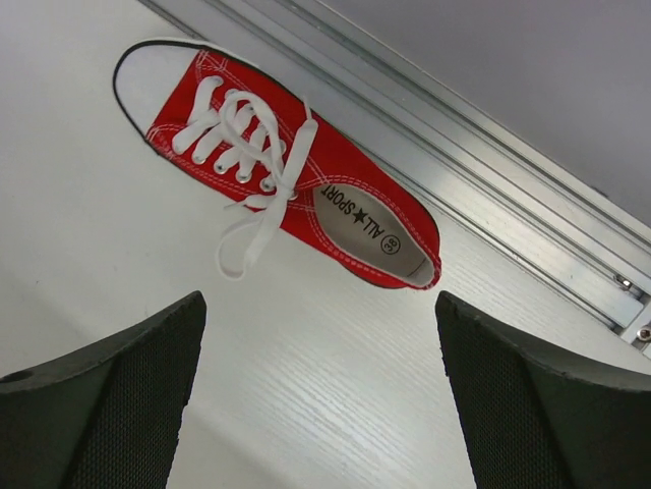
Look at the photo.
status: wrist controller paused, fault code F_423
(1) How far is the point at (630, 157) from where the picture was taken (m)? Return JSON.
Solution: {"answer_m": 0.264}
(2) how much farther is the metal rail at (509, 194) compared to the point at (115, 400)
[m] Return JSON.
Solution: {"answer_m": 0.194}
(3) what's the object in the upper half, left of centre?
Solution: a red lace-up sneaker
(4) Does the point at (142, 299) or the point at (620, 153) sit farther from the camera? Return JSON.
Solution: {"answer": "point at (142, 299)"}
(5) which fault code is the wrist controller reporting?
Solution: The wrist controller is reporting fault code F_423.
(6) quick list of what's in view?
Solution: red sneaker, metal rails, two black gripper fingers, pale surface
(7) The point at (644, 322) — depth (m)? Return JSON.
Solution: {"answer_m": 0.273}
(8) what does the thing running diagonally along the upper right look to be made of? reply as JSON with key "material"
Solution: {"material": "metal"}
